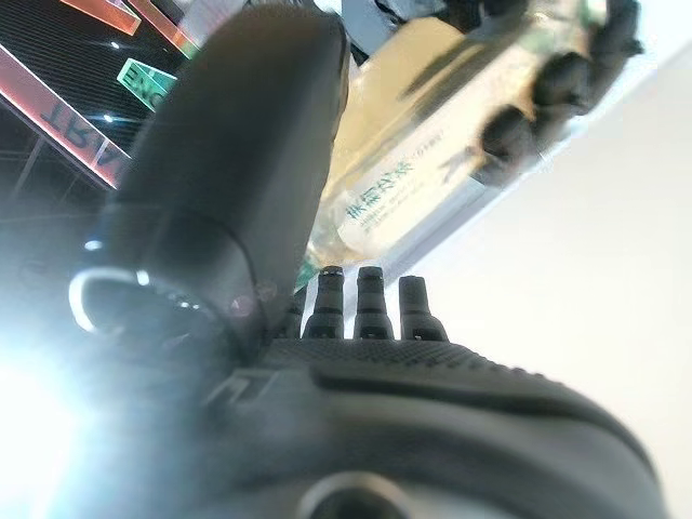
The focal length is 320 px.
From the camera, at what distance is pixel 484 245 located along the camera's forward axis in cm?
26.7

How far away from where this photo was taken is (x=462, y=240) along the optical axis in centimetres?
27.1

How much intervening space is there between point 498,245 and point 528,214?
0.031m

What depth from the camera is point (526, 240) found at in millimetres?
258

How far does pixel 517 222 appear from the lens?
25.7 cm

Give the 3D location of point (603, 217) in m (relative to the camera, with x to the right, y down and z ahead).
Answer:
(0.209, -0.029, 0.242)

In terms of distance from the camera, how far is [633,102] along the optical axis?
225 mm

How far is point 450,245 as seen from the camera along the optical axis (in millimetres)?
274

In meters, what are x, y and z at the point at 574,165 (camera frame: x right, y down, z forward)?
(0.186, -0.067, 0.240)

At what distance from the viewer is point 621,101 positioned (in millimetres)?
227

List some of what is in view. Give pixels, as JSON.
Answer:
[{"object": "bottle", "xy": [433, 162]}]

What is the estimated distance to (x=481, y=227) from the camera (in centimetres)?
26.5
